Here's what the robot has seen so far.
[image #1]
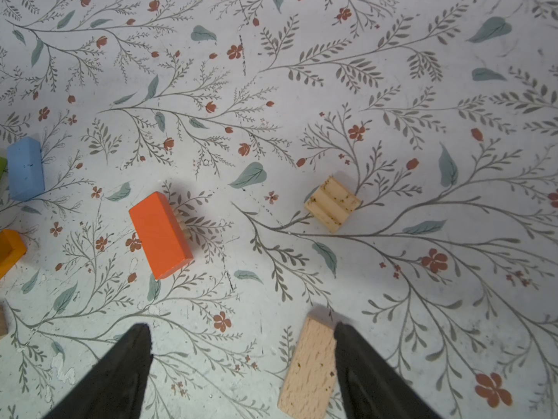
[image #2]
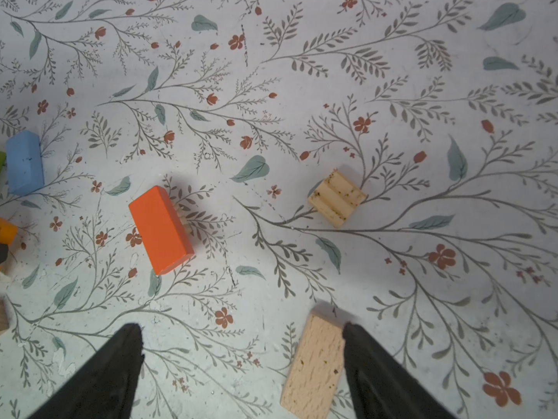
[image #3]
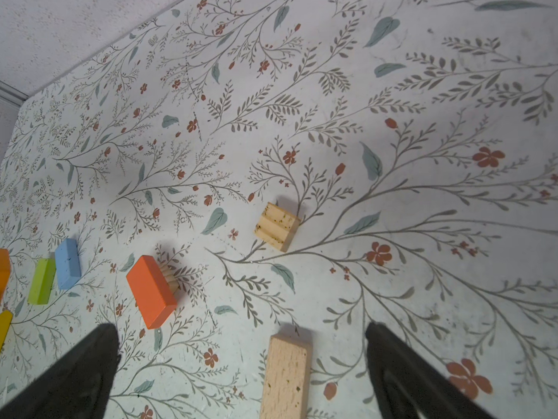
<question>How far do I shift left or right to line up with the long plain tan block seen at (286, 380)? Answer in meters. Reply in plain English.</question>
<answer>0.032m right.</answer>
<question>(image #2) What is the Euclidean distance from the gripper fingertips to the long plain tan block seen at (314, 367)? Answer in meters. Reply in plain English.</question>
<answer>My estimate: 0.109m.</answer>
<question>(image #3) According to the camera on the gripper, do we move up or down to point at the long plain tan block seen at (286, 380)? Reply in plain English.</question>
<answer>It's down.</answer>
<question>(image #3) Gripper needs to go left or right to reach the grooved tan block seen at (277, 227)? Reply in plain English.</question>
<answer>Right, as far as I can tell.</answer>
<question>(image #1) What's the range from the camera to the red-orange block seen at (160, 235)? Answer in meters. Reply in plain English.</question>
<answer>Around 0.205m.</answer>
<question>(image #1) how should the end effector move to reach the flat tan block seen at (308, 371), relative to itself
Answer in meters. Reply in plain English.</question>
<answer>0.046m right, 0.093m down and 0.044m forward in the hand's frame.</answer>
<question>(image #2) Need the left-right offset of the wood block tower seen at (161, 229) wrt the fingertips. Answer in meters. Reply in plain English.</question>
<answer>0.061m left, more or less.</answer>
